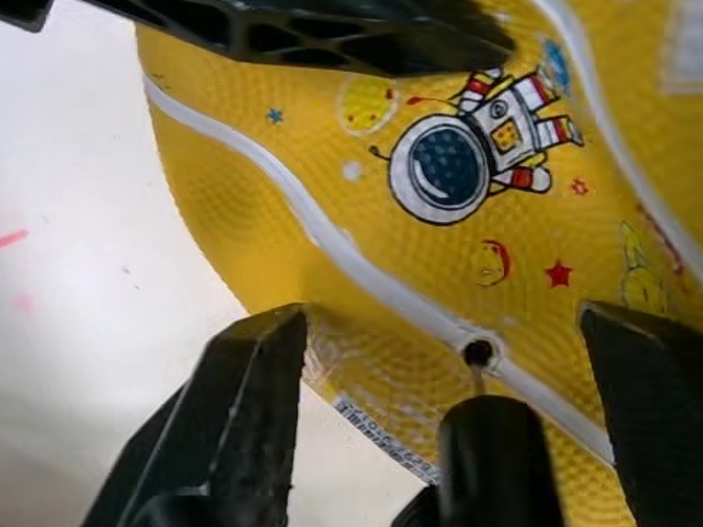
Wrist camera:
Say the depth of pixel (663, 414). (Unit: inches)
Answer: 2.9
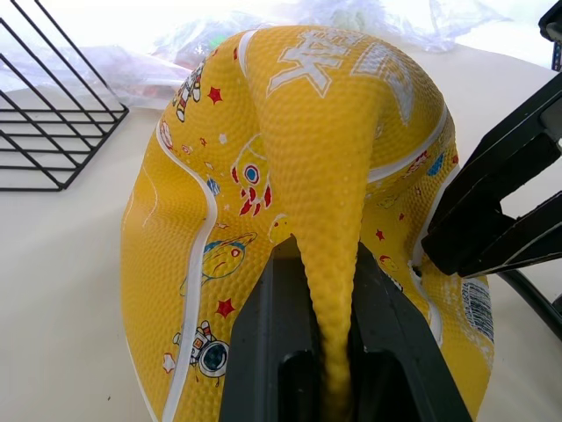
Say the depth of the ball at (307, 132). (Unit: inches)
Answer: 2.5
